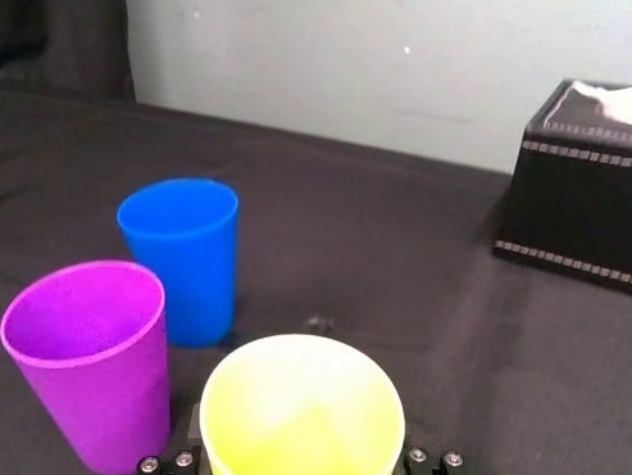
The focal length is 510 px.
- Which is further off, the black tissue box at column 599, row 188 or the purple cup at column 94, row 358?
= black tissue box
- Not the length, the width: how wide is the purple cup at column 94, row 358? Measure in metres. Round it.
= 0.06
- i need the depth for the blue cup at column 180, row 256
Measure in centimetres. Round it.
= 25
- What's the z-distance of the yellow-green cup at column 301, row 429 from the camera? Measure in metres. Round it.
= 0.18
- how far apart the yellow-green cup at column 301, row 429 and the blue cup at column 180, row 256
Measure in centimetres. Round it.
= 11
